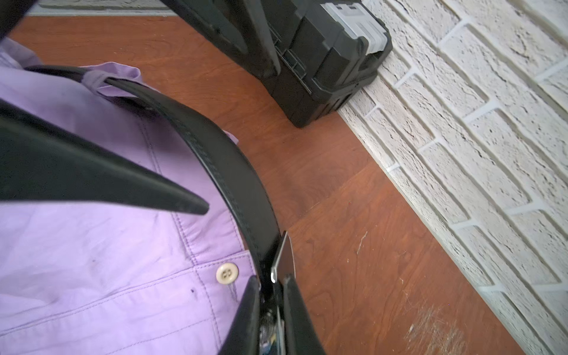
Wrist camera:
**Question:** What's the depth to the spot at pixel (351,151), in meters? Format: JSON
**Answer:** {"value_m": 0.475}

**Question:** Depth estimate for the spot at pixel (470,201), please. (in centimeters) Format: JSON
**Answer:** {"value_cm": 40.7}

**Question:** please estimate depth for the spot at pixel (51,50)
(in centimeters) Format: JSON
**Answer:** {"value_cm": 32.0}

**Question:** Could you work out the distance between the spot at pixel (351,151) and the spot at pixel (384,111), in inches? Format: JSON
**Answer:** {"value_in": 4.5}

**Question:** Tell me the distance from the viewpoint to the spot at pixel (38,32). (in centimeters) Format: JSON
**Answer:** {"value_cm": 32.5}

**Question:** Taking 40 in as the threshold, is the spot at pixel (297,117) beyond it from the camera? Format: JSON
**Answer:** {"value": false}

